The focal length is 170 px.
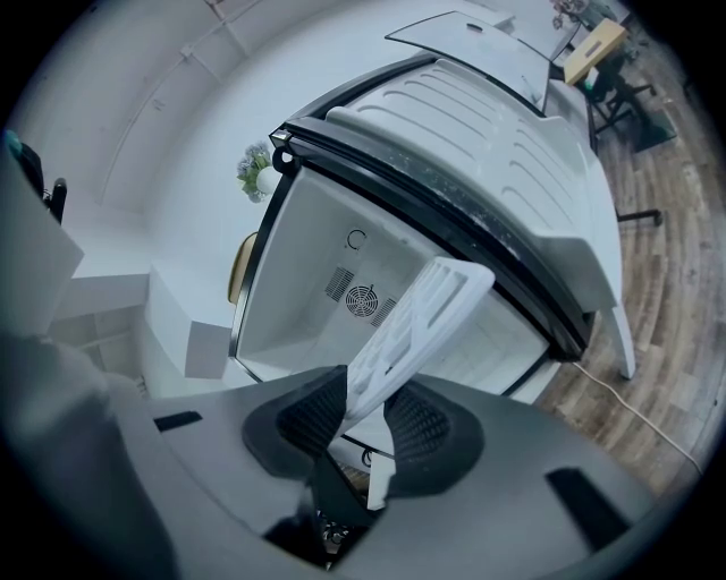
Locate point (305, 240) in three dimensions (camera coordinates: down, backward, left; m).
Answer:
(-0.075, -0.269, 0.095)

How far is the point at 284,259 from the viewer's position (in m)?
0.251

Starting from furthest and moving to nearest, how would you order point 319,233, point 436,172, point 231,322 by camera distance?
point 231,322, point 319,233, point 436,172

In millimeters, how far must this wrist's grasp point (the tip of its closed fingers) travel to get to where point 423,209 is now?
128

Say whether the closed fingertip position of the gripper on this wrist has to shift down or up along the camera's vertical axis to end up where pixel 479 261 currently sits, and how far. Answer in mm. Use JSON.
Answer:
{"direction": "up", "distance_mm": 75}

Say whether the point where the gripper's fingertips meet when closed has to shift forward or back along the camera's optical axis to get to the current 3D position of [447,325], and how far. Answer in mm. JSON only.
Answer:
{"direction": "back", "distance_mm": 37}

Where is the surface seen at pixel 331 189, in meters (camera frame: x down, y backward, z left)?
(-0.111, -0.180, 0.036)

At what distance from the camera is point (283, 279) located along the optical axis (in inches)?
10.97

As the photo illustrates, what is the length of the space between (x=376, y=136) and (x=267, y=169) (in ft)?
1.322

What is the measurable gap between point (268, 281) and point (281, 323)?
157 mm

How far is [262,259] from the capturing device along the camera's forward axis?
0.216m

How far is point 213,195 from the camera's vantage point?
26.52 inches

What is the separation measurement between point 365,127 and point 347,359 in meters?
0.493

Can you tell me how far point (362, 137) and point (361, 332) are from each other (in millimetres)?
409

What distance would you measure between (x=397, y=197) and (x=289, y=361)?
387 mm

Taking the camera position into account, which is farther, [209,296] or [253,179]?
[209,296]

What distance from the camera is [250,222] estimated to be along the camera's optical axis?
0.658 m

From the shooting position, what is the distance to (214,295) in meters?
0.698

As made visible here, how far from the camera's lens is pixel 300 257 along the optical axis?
0.936 ft

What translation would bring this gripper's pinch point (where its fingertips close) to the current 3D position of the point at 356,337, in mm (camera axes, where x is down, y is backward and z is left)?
(84, -344, 11)

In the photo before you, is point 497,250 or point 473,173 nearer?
point 497,250

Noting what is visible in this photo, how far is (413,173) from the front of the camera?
114 mm

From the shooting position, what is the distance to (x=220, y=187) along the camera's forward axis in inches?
26.20

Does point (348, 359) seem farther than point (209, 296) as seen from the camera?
No

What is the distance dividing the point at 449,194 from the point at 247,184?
0.500 m

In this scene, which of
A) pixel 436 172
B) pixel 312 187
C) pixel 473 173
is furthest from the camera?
pixel 312 187

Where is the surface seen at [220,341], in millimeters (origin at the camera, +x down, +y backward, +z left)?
(259, -644, 667)
